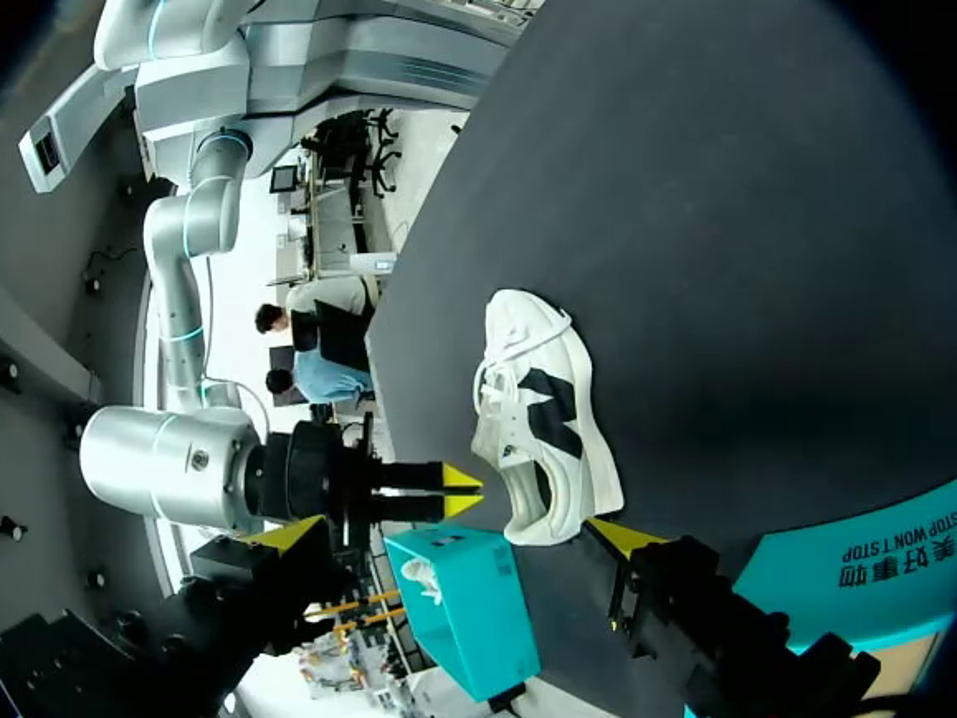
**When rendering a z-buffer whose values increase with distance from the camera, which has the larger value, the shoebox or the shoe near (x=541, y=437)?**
the shoebox

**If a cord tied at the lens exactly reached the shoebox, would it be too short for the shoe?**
no

